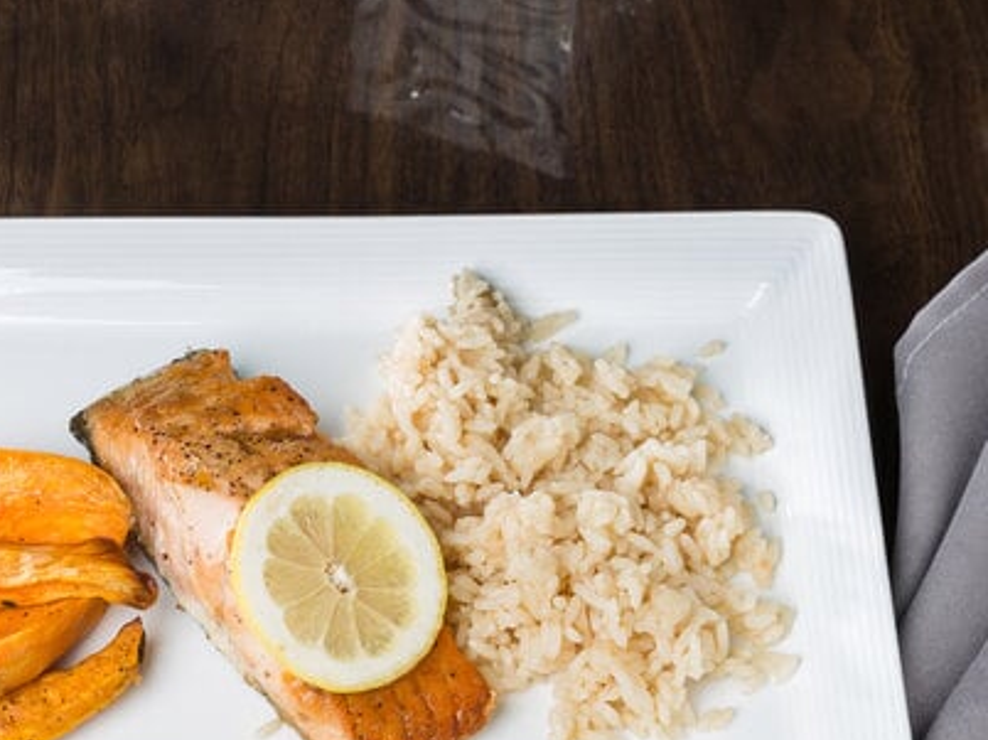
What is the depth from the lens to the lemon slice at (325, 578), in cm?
72.3
